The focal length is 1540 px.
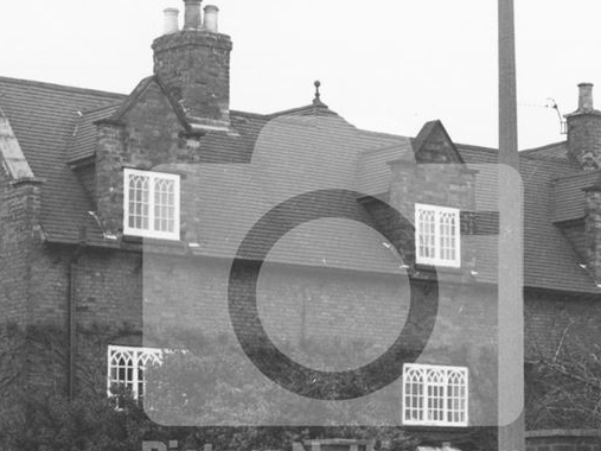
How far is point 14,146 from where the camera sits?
2954cm

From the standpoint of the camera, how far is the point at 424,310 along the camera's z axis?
107 ft

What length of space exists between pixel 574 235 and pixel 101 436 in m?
16.6

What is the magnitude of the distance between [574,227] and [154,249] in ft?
39.7

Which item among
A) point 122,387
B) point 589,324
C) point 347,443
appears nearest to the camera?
point 347,443

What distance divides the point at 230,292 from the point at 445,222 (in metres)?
5.87

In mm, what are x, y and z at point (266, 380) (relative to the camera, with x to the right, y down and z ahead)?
(-614, 2757, 27464)

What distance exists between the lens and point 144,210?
29.8 m

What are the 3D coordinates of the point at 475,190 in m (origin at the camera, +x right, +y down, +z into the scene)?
(3.90, -0.78, 34.35)

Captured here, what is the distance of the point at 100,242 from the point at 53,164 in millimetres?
2622

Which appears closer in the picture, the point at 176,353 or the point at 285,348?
the point at 176,353

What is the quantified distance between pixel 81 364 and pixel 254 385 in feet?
11.8

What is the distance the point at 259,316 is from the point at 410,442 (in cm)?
1007

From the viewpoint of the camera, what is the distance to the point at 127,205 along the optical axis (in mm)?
29520

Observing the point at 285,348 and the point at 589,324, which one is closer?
the point at 285,348

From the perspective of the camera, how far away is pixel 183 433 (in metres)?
23.1

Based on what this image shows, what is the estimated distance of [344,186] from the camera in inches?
1343

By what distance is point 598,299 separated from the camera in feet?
117

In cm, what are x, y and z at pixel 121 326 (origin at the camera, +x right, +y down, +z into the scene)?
(-332, 188, 2869)

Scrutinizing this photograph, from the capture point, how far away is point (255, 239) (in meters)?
30.8

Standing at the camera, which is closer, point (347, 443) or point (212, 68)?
point (347, 443)

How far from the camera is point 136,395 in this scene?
999 inches

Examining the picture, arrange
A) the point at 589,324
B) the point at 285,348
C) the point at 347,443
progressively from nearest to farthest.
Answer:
the point at 347,443, the point at 285,348, the point at 589,324
